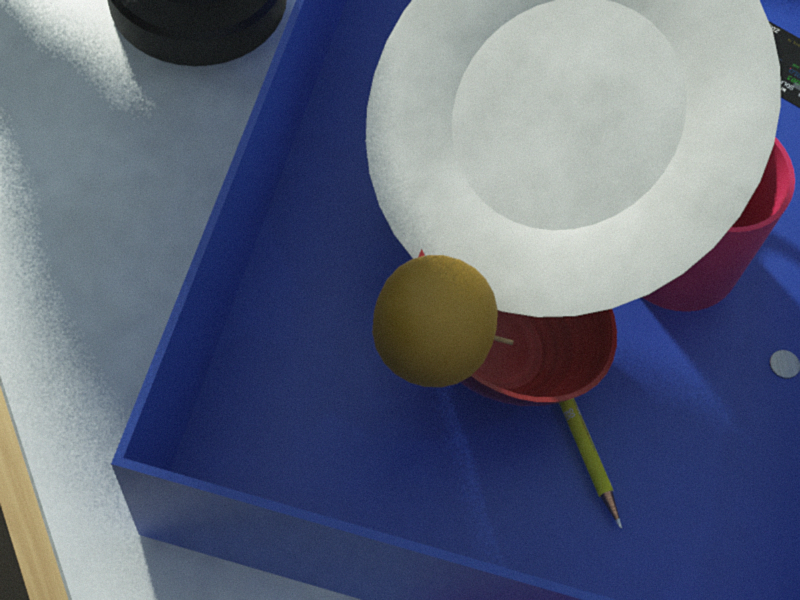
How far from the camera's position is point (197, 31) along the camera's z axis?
2.714 ft

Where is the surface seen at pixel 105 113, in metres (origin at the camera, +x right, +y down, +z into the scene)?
(-0.193, -0.122, 0.835)

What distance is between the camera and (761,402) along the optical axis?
30.41 inches

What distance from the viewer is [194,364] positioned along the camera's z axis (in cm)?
71.2

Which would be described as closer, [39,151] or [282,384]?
[282,384]

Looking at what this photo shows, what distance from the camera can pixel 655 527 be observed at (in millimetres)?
732

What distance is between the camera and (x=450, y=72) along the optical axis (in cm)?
74.3

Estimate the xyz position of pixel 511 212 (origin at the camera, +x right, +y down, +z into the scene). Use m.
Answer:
(0.063, -0.049, 0.716)

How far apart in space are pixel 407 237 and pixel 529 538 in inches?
7.28

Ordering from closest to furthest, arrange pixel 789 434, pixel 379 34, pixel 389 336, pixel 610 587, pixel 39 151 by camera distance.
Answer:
pixel 389 336 → pixel 610 587 → pixel 789 434 → pixel 39 151 → pixel 379 34

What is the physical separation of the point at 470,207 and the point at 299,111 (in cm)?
16.0

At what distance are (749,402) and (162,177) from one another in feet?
1.290

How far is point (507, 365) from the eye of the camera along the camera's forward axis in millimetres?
749

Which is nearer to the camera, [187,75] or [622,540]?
[622,540]

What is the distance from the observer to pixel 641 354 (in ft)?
2.562

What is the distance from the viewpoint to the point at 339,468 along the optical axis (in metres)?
0.734

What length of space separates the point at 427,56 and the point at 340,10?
150 mm
